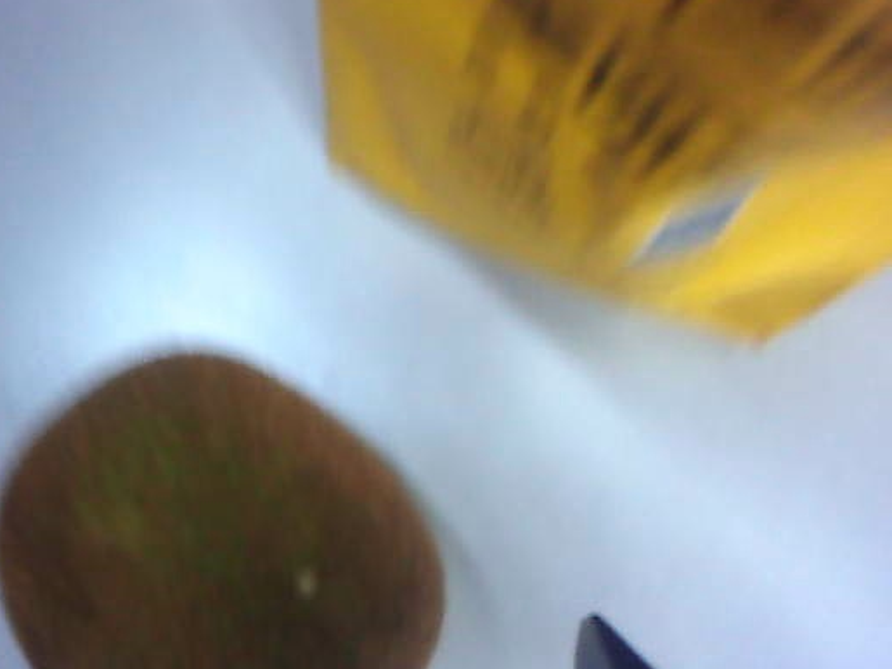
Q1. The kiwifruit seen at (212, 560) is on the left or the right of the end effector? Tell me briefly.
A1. Left!

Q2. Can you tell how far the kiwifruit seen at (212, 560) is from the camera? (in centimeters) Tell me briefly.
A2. It's roughly 10.8 cm from the lens.

